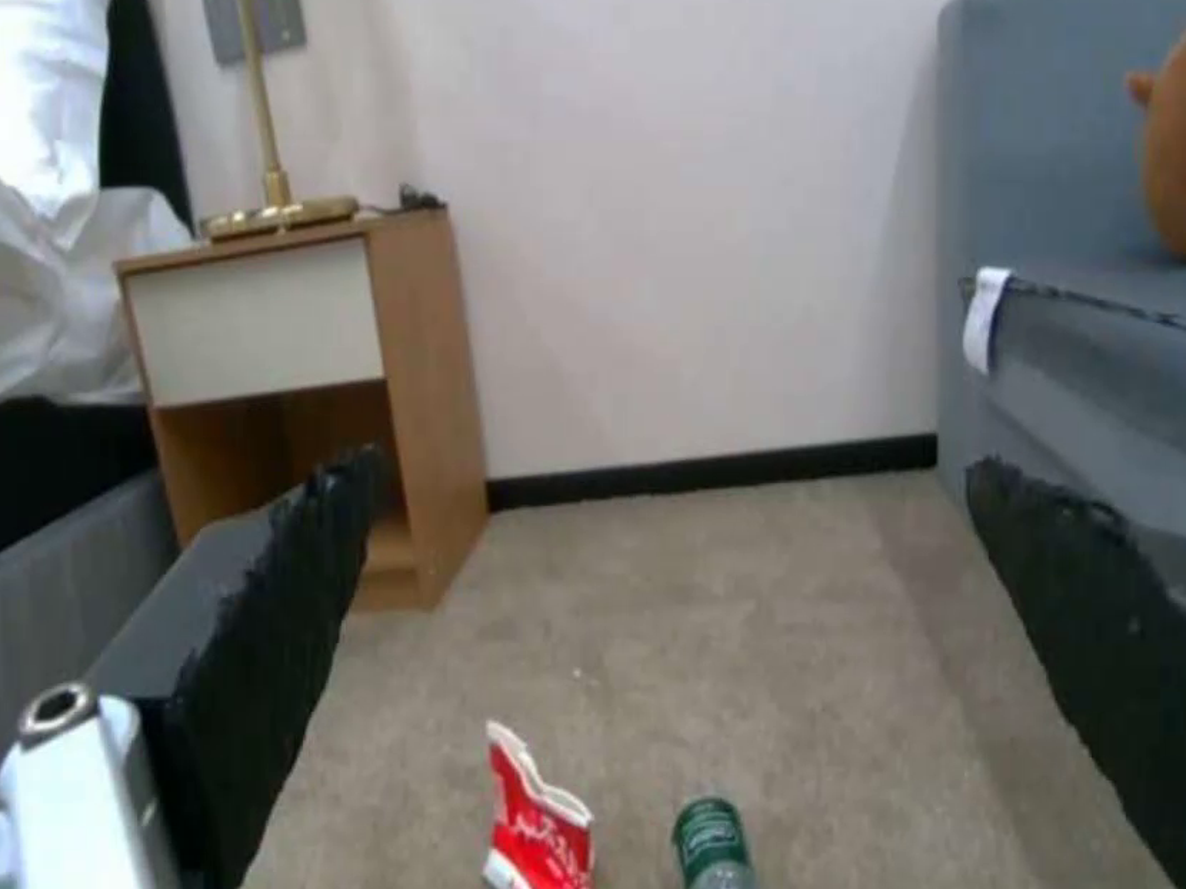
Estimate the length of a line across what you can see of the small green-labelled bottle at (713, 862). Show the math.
True size: about 5.4 cm
Edge pixels: (681, 868), (750, 856)
Size in the image = sqrt((750 - 681)^2 + (868 - 856)^2) = 70 px
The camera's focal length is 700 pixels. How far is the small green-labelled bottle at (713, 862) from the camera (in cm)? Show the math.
Distance = focal length * true size / size in the image = 700 * 5.4 / 70 = 54.0 cm
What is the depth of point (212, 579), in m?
0.09
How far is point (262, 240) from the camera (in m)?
0.95
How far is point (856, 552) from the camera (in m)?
1.03
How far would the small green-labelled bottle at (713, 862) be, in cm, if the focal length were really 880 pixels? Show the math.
Distance = focal length * true size / size in the image = 880 * 5.4 / 70 = 67.9 cm
